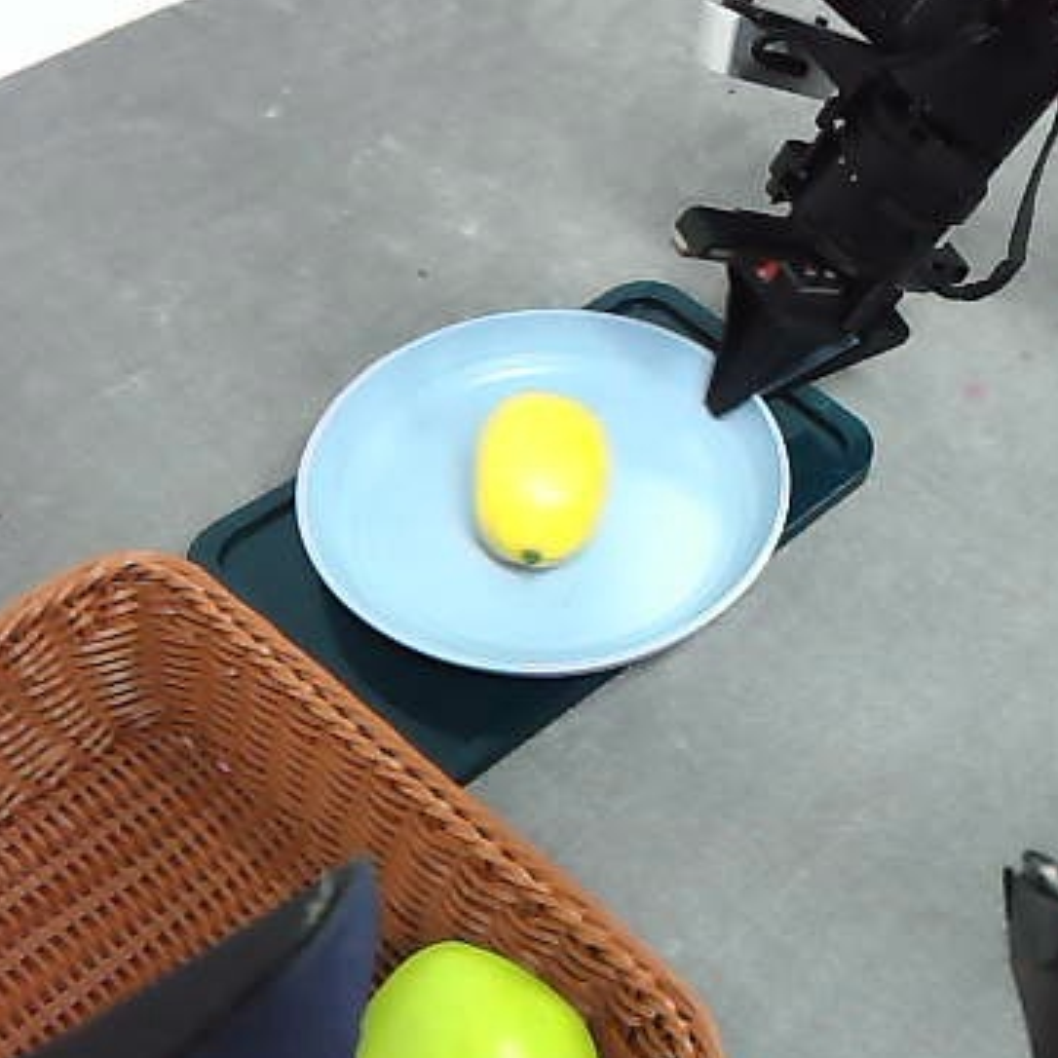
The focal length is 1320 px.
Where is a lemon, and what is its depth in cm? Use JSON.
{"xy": [536, 474], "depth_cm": 52.1}
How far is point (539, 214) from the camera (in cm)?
69.8
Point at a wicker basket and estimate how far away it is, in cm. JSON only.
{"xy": [36, 778], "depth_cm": 47.5}
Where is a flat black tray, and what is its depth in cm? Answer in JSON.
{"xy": [416, 691], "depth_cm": 51.6}
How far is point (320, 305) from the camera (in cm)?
65.1
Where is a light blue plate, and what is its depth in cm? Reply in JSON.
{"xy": [650, 556], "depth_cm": 55.7}
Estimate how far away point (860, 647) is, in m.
0.54
